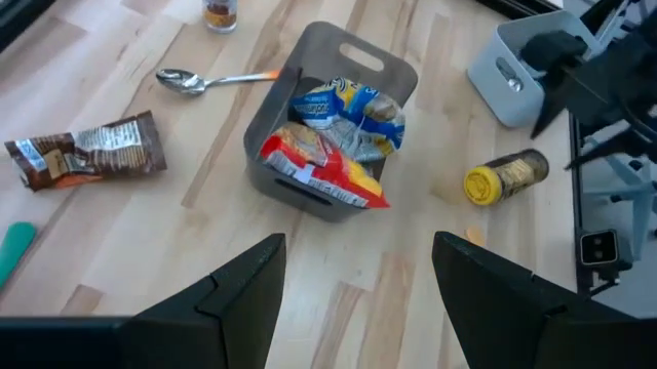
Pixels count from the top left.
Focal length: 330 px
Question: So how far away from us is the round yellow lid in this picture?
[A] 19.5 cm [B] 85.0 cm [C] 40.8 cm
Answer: C

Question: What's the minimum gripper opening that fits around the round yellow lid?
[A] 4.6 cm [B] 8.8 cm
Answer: A

